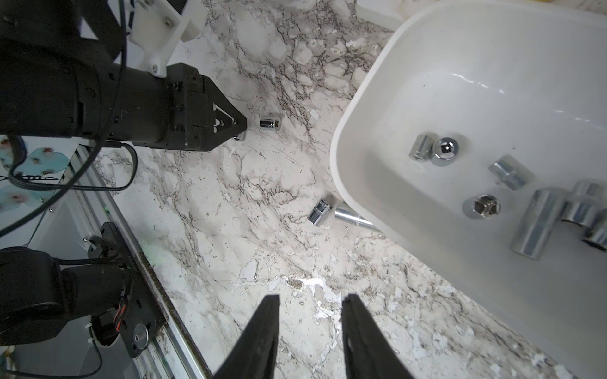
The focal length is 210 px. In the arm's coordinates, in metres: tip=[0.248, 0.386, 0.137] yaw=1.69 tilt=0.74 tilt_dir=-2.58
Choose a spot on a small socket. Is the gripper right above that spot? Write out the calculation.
Small socket: at (445, 149)
Spot straight below the gripper: (352, 267)
Gap right in the image ≈ 0.085 m
Gap up in the image ≈ 0.097 m
Image right, in the arm's axes = (cos(yaw), sin(yaw)) = (cos(1.69), sin(1.69)) = (-0.119, 0.993)
Image up, in the arm's axes = (-sin(yaw), cos(yaw)) = (-0.993, -0.119)
Move = gap right · image right + gap up · image up = 0.085 · (-0.119, 0.993) + 0.097 · (-0.993, -0.119) = (-0.106, 0.073) m
Target = tip + move = (0.248, 0.386) + (-0.106, 0.073) = (0.142, 0.459) m
Distance to move = √((-0.106)² + 0.073²) = 0.129 m
Lined up (within 0.02 m)? 0.129 ≥ 0.02, so no
